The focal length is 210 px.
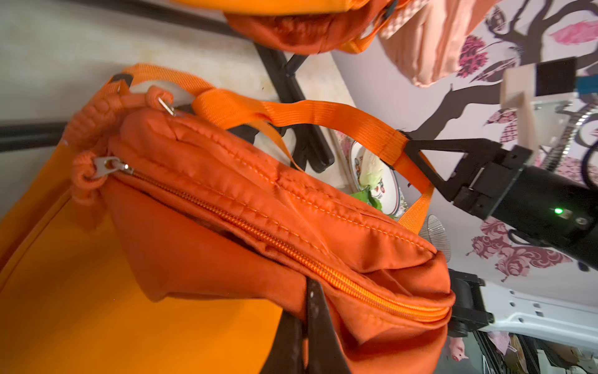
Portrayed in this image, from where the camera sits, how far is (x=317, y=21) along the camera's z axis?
183mm

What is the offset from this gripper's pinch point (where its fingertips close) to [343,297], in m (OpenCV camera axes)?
(0.022, 0.007, 0.013)

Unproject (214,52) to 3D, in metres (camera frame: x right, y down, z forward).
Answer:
(-0.142, -0.194, 0.342)

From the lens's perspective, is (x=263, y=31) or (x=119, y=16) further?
(x=119, y=16)

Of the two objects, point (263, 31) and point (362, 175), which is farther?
point (362, 175)

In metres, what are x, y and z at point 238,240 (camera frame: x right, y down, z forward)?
(-0.032, 0.028, 0.105)

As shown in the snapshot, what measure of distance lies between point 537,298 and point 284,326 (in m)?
0.442

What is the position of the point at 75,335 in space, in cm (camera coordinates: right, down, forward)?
(-16.4, 10.6, 15.1)

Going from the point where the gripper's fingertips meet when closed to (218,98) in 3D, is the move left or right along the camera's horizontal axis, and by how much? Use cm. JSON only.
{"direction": "left", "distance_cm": 9.8}

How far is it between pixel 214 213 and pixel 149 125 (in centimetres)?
6.4

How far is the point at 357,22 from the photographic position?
0.181 meters

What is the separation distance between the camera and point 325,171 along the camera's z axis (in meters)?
0.428

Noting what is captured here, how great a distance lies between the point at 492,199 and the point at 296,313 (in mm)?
211

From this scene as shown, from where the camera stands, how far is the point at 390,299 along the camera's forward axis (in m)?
0.119

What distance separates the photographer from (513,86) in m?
0.210

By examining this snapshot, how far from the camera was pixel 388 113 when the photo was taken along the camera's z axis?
0.671 metres

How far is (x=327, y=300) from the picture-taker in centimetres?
10.9

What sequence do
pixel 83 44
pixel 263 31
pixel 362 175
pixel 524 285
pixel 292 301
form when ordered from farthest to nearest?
1. pixel 524 285
2. pixel 362 175
3. pixel 83 44
4. pixel 263 31
5. pixel 292 301

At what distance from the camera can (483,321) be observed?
29.4 centimetres

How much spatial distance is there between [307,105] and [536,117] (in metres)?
0.244

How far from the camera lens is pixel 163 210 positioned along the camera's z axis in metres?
0.105

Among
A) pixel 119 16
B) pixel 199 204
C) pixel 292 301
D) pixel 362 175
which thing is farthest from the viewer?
pixel 362 175

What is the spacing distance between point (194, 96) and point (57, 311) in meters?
0.231

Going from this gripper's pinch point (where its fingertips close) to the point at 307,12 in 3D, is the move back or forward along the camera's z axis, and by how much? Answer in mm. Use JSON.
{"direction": "forward", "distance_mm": 60}

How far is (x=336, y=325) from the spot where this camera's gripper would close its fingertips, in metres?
0.037

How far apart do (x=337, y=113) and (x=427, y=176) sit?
0.137m
